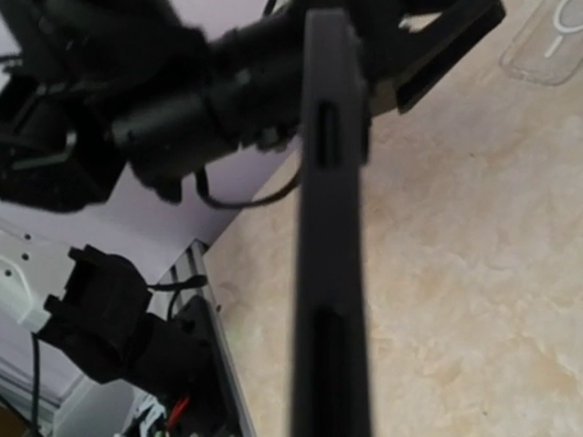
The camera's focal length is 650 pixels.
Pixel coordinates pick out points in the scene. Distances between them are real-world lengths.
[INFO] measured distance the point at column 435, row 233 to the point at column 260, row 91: 19.8 centimeters
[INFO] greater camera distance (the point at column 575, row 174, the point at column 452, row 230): The point at column 452, row 230
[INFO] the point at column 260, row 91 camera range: 29.4 centimeters
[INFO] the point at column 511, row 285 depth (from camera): 36.2 centimeters
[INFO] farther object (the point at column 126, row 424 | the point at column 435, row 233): The point at column 126, row 424
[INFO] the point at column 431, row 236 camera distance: 44.4 centimeters
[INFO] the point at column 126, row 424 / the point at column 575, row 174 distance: 47.9 centimeters
